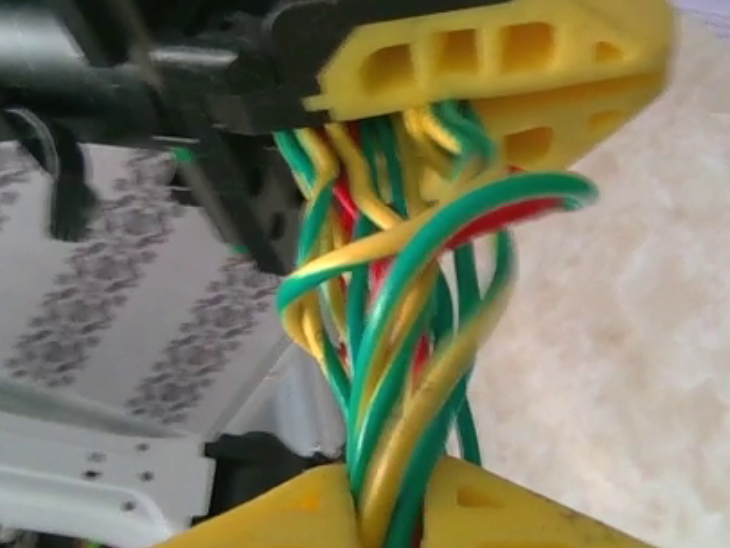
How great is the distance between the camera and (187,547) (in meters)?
0.07

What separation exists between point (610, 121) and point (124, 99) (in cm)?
9.2

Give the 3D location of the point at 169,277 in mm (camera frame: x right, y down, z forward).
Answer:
(-197, 3, 726)

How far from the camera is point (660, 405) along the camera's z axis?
37.5 cm

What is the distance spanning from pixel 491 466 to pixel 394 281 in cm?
40.1

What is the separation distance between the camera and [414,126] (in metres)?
0.12

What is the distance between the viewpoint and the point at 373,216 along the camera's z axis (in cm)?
11.7

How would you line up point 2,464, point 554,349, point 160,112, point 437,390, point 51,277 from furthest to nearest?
point 51,277 → point 554,349 → point 2,464 → point 160,112 → point 437,390

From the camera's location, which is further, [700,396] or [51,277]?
[51,277]

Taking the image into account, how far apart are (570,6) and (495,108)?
23 millimetres

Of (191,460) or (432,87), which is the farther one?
(191,460)

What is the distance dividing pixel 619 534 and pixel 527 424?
387mm

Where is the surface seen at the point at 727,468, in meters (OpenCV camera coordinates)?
(0.172, 0.092, 0.332)

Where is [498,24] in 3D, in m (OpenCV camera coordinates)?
(0.021, -0.039, 0.108)

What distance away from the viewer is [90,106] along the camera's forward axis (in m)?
0.14

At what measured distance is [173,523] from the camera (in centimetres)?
40.7

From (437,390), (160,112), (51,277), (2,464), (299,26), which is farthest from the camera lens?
(51,277)

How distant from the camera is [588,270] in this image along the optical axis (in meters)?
0.46

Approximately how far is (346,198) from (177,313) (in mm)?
660

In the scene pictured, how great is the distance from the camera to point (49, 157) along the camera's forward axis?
5.87 inches

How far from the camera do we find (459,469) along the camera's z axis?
0.289 feet

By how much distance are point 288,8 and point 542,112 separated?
50 millimetres
